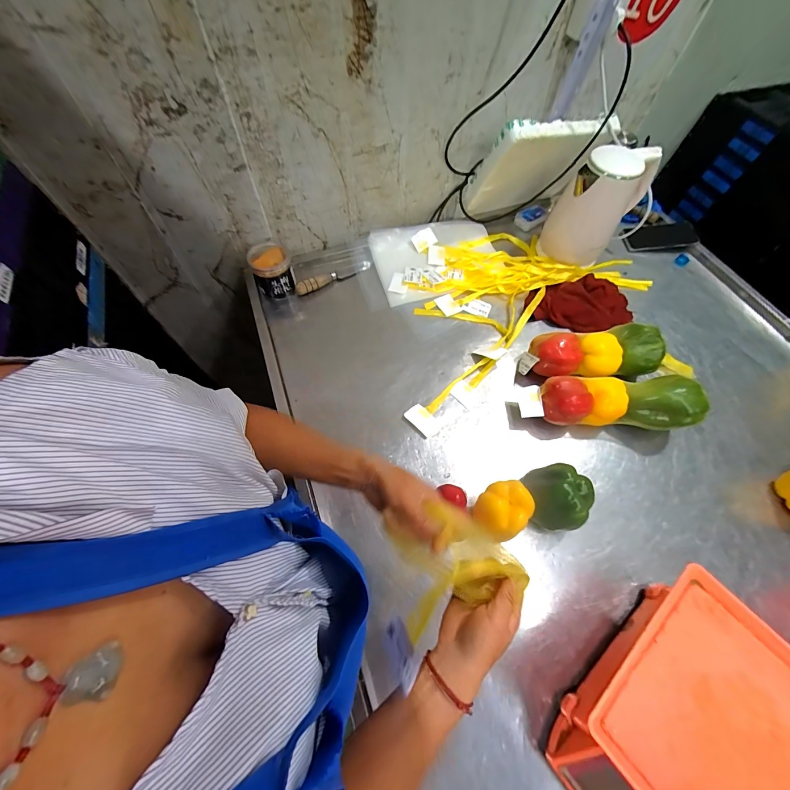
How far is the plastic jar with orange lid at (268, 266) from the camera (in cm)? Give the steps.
Edges: (262, 243), (284, 298)
Actual span ≈ 13.0 cm
Span in the image = √((284 − 262)² + (298 − 243)²) = 59 px
Focal length ≈ 340 px
Depth = focal length × actual span / span in the image = 340 × 13.0 / 59 = 74.9 cm
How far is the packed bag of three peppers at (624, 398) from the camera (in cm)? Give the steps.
Edges: (517, 402), (709, 402)
Actual span ≈ 34.3 cm
Span in the image = 709 − 517 = 192 px
Depth = focal length × actual span / span in the image = 340 × 34.3 / 192 = 60.7 cm
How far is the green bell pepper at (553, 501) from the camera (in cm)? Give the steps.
Edges: (520, 481), (591, 482)
Actual span ≈ 11.1 cm
Span in the image = √((591 − 520)² + (482 − 481)²) = 71 px
Depth = focal length × actual span / span in the image = 340 × 11.1 / 71 = 53.2 cm
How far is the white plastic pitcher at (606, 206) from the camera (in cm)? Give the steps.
Edges: (638, 147), (557, 262)
Actual span ≈ 31.1 cm
Span in the image = √((638 − 557)² + (262 − 147)²) = 141 px
Depth = focal length × actual span / span in the image = 340 × 31.1 / 141 = 75.0 cm
